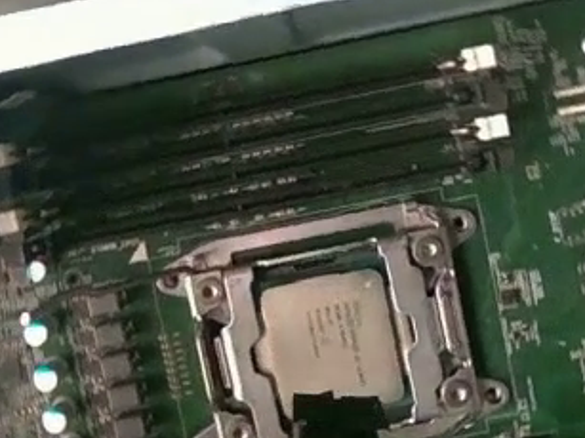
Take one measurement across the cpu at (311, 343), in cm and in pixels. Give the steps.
True span ≈ 4.5 cm
Edge pixels: (254, 352), (393, 332)
Apparent span = √((393 - 254)² + (352 - 332)²) = 140 px
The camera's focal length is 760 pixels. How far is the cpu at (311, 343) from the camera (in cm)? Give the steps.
Distance from the camera = focal length × true span / apparent span = 760 × 4.5 / 140 = 24.4 cm
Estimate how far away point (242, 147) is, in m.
0.243
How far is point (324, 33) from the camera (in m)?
0.227
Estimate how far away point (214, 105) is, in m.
0.244
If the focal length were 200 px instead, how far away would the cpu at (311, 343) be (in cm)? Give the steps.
Distance from the camera = focal length × true span / apparent span = 200 × 4.5 / 140 = 6.4 cm
